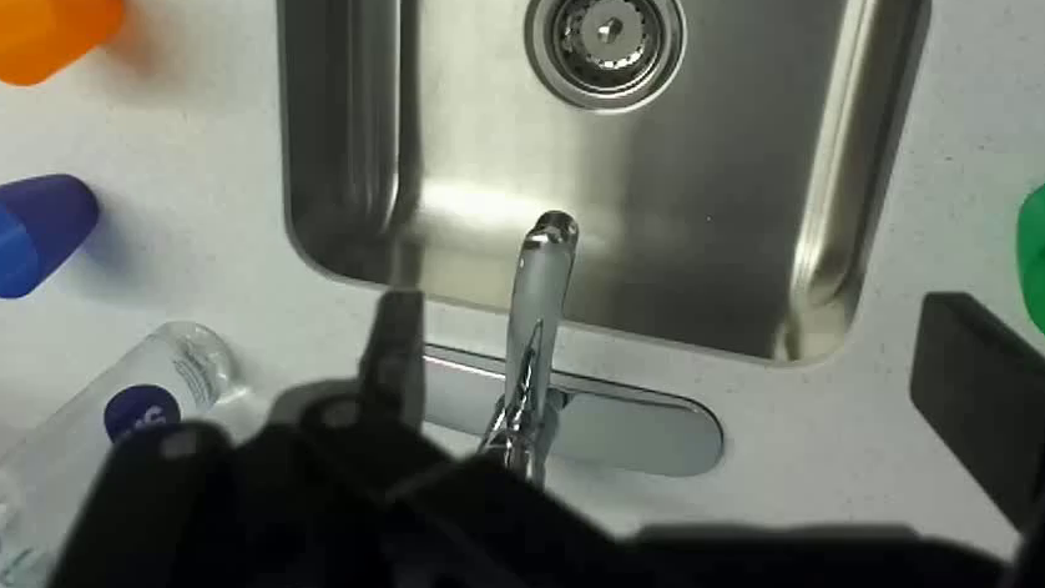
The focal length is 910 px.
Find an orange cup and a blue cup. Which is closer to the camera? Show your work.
Orange cup: at (39, 5), depth ≈ 54.1 cm
Blue cup: at (16, 226), depth ≈ 61.0 cm
Compare the depths: 54.1 < 61.0
Answer: orange cup
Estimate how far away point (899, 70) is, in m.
0.59
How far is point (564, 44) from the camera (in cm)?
70.6
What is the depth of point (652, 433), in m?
0.63
